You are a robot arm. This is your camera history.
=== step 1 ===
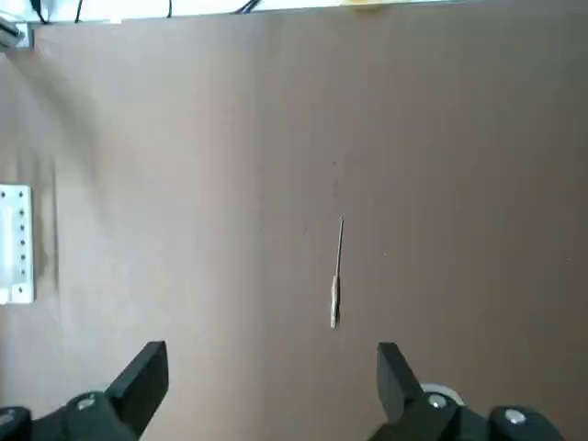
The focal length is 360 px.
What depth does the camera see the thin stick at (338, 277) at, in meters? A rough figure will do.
0.63
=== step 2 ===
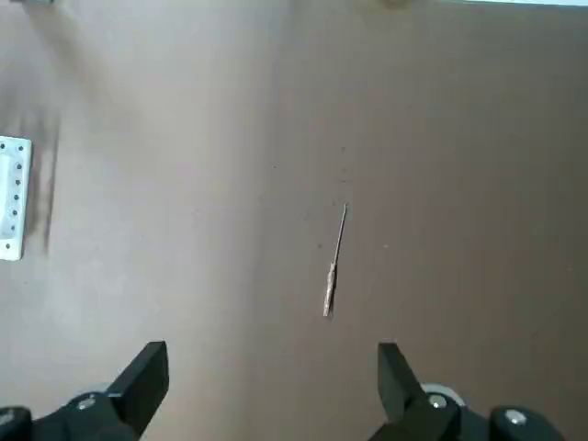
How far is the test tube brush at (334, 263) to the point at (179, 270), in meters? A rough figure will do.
0.27
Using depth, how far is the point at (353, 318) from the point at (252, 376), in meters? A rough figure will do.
0.21
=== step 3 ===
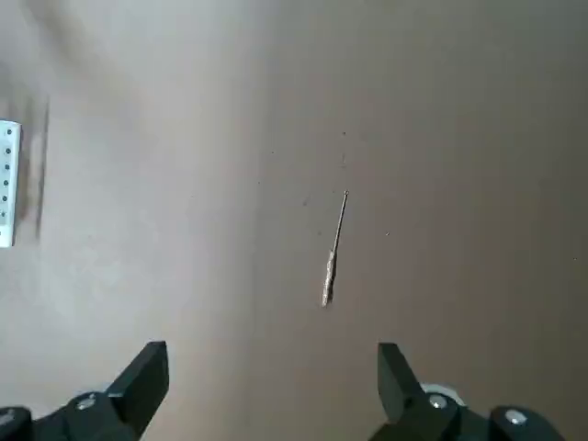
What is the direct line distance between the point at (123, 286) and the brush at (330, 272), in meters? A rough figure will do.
0.36
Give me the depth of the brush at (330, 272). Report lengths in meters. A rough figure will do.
0.60
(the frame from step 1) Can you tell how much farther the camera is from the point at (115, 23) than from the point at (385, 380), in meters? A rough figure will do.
0.50
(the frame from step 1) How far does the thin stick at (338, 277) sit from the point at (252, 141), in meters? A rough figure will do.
0.28
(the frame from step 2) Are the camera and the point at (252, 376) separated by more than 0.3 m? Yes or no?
Yes
